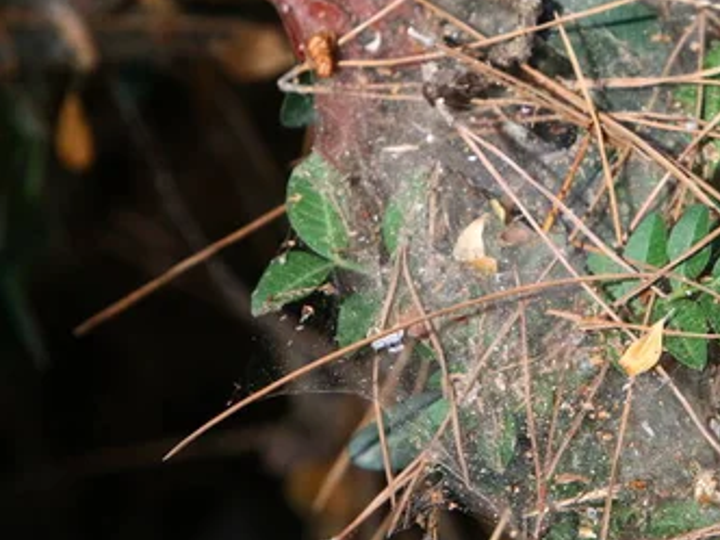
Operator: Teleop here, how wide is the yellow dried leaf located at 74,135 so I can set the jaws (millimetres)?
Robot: About 11 millimeters.
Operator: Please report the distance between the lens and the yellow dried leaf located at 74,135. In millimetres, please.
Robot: 562 millimeters, roughly.
